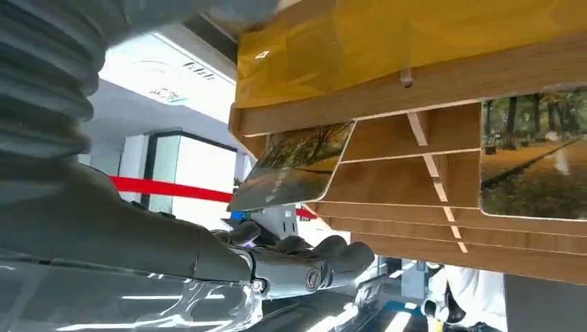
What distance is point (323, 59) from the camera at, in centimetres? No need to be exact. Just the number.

14

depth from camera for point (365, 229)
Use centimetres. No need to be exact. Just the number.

24

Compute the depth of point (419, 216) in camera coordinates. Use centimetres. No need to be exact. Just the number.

19

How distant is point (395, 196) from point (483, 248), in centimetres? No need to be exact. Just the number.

9

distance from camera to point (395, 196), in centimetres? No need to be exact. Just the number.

18

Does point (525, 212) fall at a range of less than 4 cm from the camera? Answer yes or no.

No

